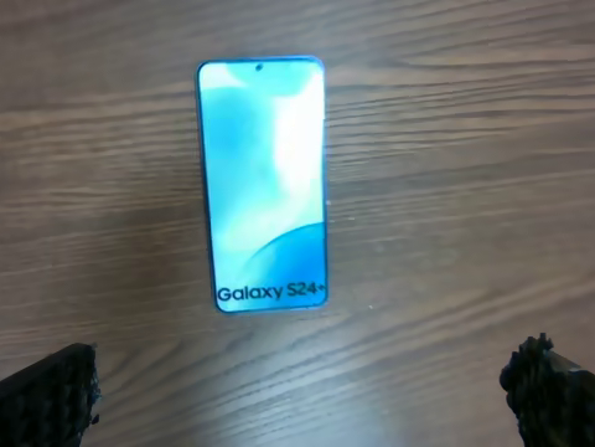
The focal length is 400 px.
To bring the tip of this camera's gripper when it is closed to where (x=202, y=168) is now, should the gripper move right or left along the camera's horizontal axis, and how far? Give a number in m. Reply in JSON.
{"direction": "left", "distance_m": 0.057}

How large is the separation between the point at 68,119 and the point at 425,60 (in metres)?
0.22

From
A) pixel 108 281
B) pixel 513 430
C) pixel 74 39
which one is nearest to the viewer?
pixel 74 39

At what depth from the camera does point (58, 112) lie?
0.24m

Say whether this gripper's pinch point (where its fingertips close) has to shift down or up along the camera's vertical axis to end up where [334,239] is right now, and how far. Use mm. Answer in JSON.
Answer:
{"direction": "up", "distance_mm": 24}

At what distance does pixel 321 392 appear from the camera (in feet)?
0.95

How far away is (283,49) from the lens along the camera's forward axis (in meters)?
0.25

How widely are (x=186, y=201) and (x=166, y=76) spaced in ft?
0.25

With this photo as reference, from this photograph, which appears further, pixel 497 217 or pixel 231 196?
pixel 497 217

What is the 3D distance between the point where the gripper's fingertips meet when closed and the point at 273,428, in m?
0.23

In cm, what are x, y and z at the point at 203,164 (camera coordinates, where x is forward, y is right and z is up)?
(24.6, -5.7, 3.6)

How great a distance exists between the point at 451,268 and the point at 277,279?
12.4cm

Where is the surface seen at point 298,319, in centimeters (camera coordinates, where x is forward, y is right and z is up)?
(27.7, 0.0, -6.6)

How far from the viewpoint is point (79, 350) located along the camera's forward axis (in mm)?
83

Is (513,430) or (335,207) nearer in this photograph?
(335,207)

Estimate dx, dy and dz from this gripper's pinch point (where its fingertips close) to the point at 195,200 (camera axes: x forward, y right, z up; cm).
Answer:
(16.1, -6.3, 4.9)

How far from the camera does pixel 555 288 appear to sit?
0.30 metres

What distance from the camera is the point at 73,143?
0.792 feet

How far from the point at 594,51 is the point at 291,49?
20.2 centimetres

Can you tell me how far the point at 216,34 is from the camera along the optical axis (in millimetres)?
240

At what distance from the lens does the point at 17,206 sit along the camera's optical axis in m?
0.24

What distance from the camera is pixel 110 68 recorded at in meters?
0.24

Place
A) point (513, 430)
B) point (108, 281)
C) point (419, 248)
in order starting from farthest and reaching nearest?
point (513, 430) > point (419, 248) > point (108, 281)

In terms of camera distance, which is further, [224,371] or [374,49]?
[224,371]

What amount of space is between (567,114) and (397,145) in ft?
0.40

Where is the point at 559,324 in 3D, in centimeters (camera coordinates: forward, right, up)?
(30.2, 19.6, -7.6)

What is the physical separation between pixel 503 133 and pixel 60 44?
0.28m
